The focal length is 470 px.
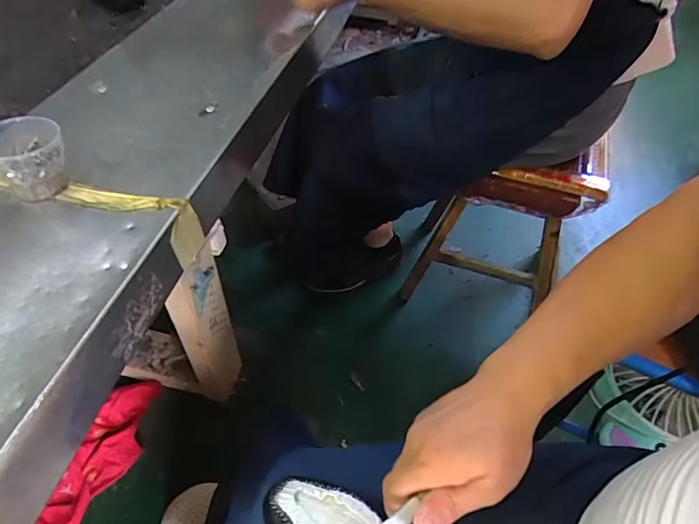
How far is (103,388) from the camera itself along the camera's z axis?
329 millimetres

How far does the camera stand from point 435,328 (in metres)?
1.16

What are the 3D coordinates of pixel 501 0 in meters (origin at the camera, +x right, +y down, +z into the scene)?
(0.171, -0.294, 0.545)

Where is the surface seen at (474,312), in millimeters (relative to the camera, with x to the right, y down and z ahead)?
(323, 132, 1213)

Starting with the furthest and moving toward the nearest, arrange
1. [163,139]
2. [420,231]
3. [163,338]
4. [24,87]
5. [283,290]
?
[420,231] > [283,290] > [163,338] > [24,87] > [163,139]

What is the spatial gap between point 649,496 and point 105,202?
1.502 feet

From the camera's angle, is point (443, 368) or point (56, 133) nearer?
point (56, 133)

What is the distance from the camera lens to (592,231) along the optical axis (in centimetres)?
144.1

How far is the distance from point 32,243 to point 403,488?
0.34 m

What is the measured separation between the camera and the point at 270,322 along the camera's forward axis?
114.1 cm

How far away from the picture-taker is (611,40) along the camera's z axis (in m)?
0.69

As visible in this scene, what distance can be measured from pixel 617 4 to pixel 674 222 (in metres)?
0.46

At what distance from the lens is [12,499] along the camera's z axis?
263 millimetres

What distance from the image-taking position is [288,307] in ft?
3.84

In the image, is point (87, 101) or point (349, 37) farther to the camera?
point (349, 37)

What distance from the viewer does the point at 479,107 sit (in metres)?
0.73

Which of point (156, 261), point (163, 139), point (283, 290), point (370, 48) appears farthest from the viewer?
point (370, 48)

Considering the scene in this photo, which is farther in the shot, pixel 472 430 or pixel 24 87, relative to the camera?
pixel 24 87

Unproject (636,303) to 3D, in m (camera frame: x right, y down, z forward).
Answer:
(0.209, 0.030, 0.343)

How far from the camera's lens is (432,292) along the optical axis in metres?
1.21

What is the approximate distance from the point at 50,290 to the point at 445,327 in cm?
95.8

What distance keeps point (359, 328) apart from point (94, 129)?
0.80 m

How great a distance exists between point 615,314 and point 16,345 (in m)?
0.42
